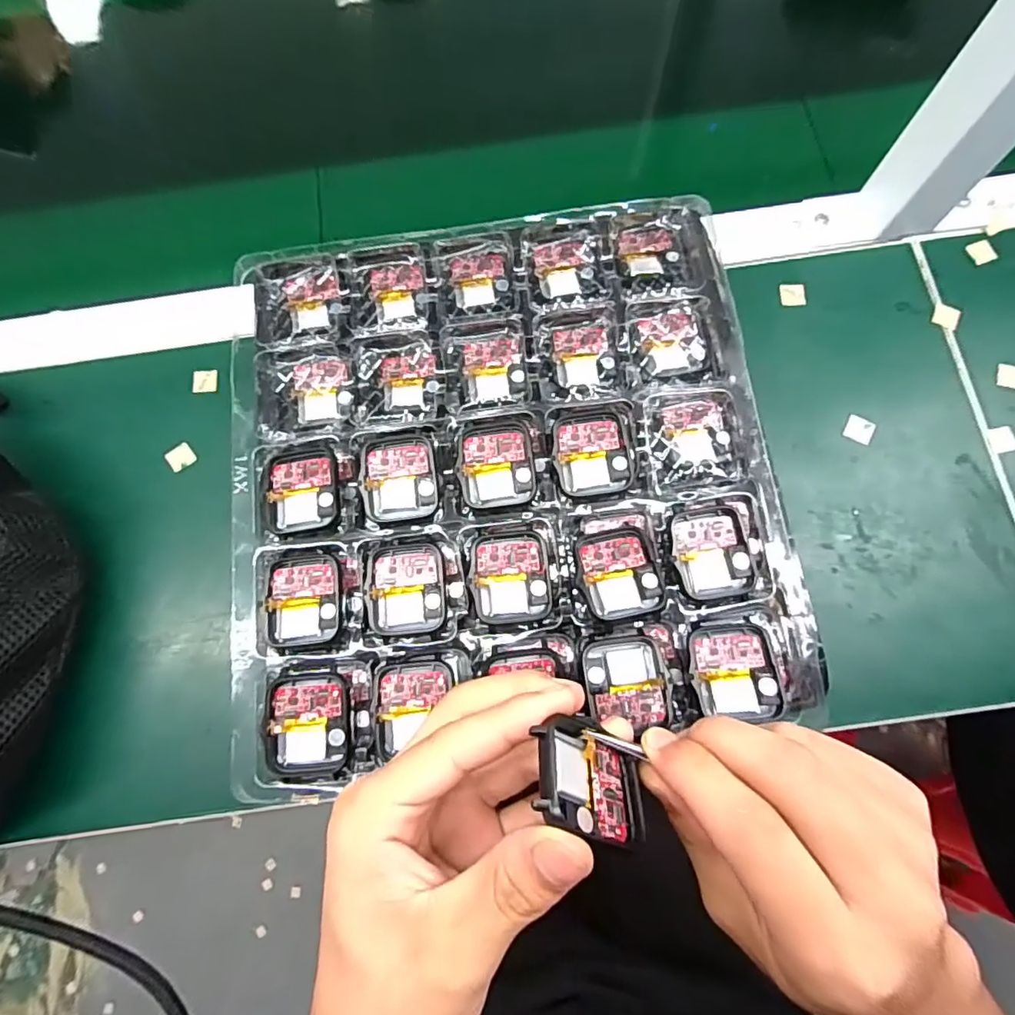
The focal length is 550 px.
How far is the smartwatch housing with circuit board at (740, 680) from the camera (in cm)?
24.5
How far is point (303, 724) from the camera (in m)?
0.245
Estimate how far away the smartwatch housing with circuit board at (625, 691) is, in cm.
25.0
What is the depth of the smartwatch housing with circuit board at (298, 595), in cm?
26.4
